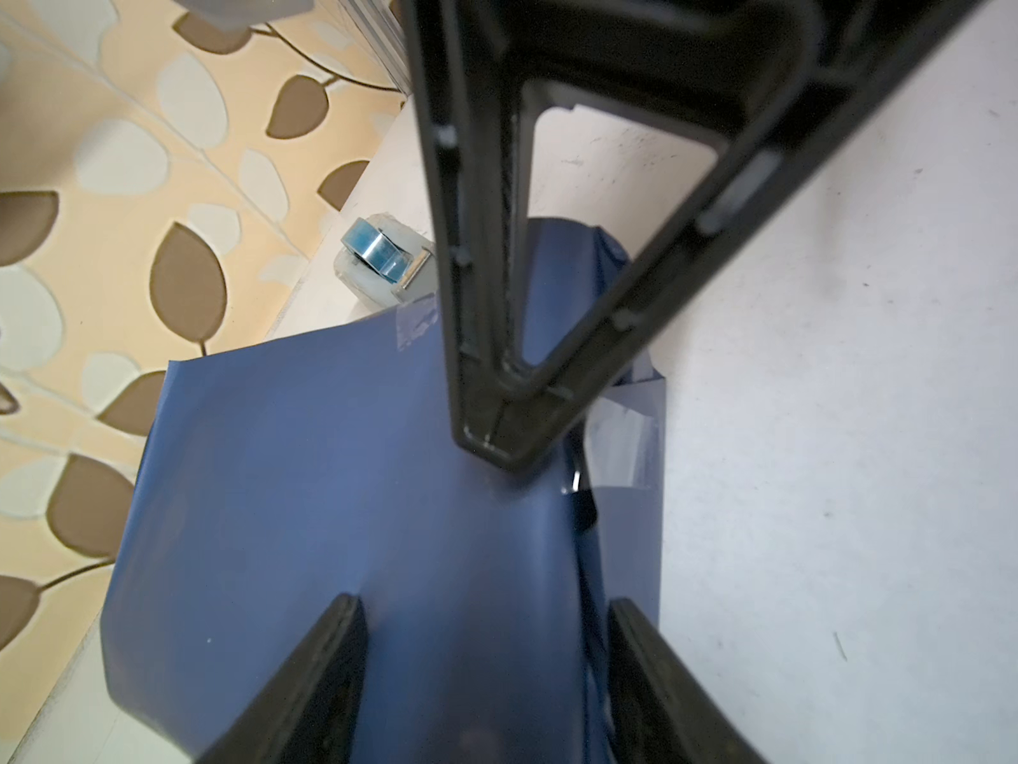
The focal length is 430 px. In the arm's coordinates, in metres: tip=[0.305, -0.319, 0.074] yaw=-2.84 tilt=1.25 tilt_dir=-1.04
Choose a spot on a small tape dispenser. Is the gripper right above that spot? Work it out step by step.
Small tape dispenser: pixel (382, 265)
Going straight down, the gripper lands at: (488, 621)
Error right in the image: about -0.090 m
Error up in the image: about 0.208 m
Image right, in the arm's axes = (cos(yaw), sin(yaw)) = (cos(-2.84), sin(-2.84)) = (-0.955, -0.297)
Image up, in the arm's axes = (-sin(yaw), cos(yaw)) = (0.297, -0.955)
Move = error right * image right + error up * image up = -0.090 * (-0.955, -0.297) + 0.208 * (0.297, -0.955) = (0.148, -0.172) m
Goal = tip + move = (0.305, -0.319) + (0.148, -0.172) = (0.453, -0.491) m
Length of the move = sqrt(0.148^2 + (-0.172)^2) = 0.227 m
Lined up (within 0.02 m)? 0.227 >= 0.02, so no
